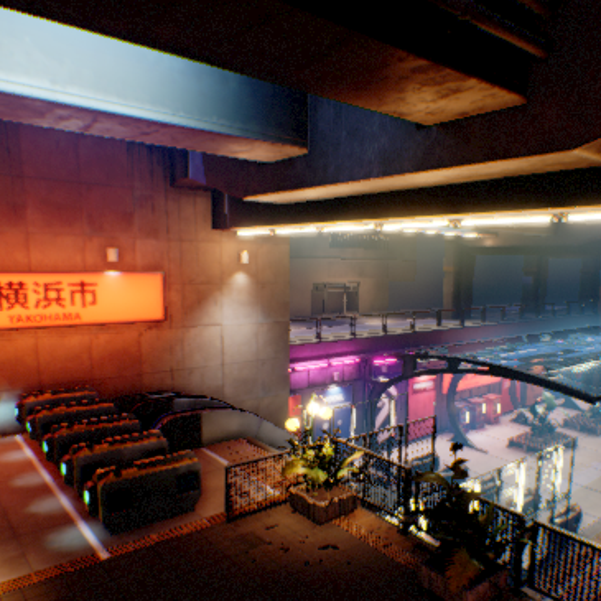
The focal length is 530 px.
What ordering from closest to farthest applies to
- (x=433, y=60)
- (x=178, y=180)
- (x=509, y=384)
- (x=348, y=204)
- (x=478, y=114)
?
(x=433, y=60) < (x=478, y=114) < (x=348, y=204) < (x=178, y=180) < (x=509, y=384)

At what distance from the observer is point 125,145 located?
1772 cm

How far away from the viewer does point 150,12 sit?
5.89m

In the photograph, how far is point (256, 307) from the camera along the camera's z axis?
20.7 metres

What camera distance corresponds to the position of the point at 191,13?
19.2 feet

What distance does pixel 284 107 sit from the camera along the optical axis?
39.1ft

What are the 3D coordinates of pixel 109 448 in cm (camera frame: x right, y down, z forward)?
(-410, 329, 1170)

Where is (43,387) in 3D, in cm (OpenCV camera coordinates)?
(-764, 274, 1663)

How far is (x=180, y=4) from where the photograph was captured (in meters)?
5.66

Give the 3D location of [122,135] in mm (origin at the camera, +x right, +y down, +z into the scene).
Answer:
(-3557, -3291, 11722)

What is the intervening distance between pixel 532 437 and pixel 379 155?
26649 mm

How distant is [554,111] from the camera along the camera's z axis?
7.52 m

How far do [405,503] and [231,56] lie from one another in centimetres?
794

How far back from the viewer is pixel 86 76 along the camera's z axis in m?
9.69

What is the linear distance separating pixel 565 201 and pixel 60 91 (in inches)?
338

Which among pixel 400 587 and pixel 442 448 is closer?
pixel 400 587

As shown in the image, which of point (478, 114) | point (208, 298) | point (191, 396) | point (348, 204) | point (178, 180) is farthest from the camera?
point (208, 298)

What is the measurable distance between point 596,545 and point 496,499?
33.2 ft

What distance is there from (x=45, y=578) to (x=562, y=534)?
27.2 feet

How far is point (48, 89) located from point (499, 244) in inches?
1596

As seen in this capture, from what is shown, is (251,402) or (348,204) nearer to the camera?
(348,204)

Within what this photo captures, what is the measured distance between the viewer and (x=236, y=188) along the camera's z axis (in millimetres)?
15066

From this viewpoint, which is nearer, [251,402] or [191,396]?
[191,396]
